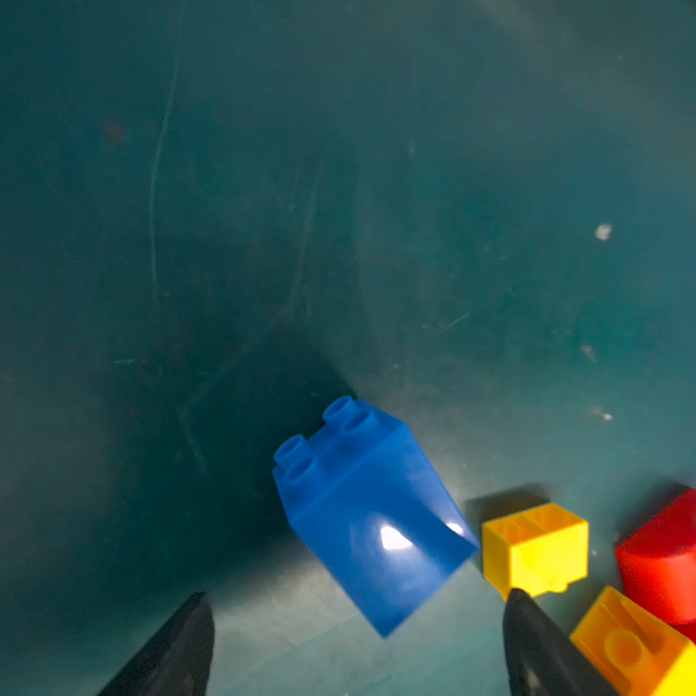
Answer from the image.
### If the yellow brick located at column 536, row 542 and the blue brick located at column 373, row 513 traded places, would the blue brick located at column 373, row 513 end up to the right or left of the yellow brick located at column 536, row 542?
right

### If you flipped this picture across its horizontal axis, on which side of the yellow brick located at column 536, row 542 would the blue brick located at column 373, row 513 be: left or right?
left

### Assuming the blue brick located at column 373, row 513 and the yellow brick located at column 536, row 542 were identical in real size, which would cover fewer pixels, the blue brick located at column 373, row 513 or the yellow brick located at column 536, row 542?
the yellow brick

